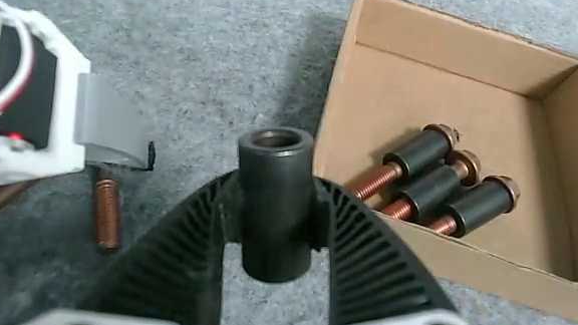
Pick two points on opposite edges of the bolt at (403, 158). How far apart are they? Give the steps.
Real size ≈ 1.4 cm
Edges: (397, 150), (414, 173)
Apparent size = √((414 − 397)² + (173 − 150)²) = 29 px
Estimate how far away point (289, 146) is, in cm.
10.2
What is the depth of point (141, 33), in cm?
27.5
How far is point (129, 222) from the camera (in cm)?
19.6
